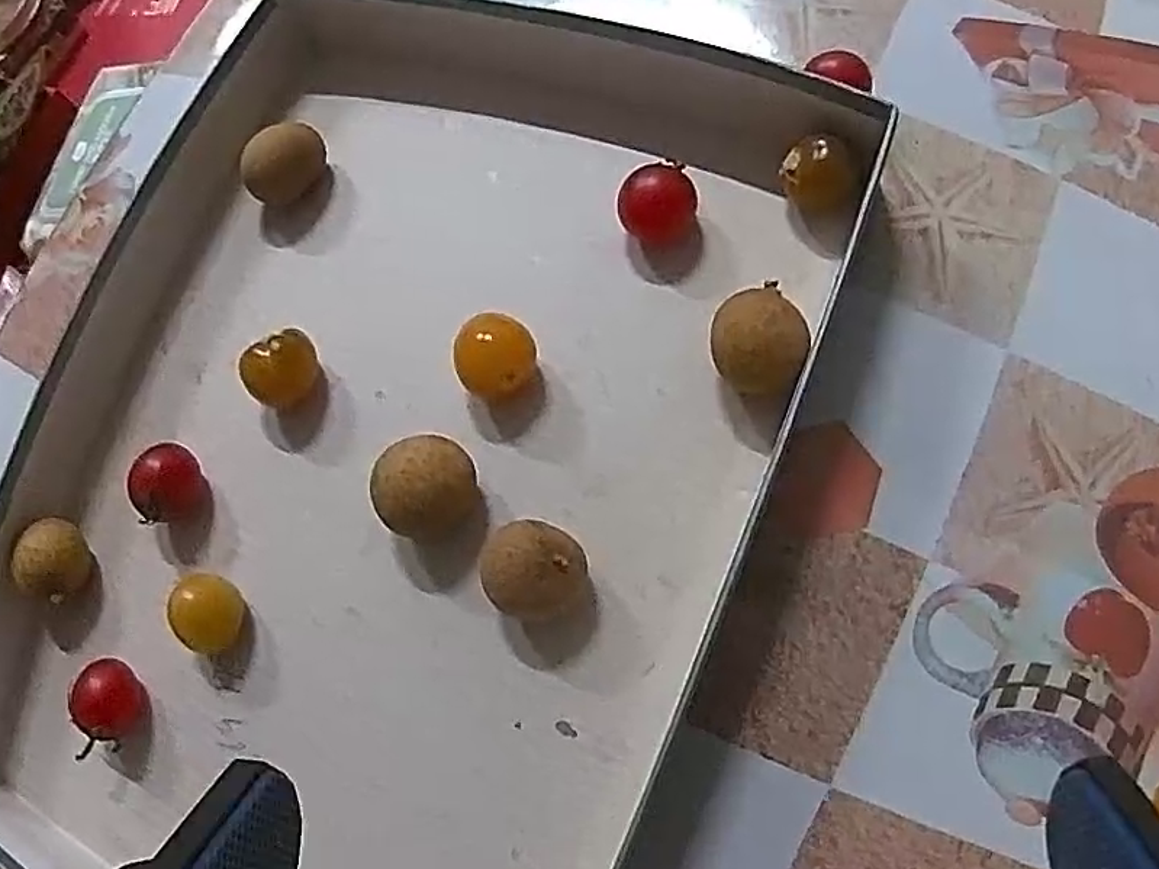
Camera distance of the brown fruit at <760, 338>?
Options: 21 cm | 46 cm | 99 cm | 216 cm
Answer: 21 cm
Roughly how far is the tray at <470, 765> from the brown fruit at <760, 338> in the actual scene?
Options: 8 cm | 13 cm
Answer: 13 cm
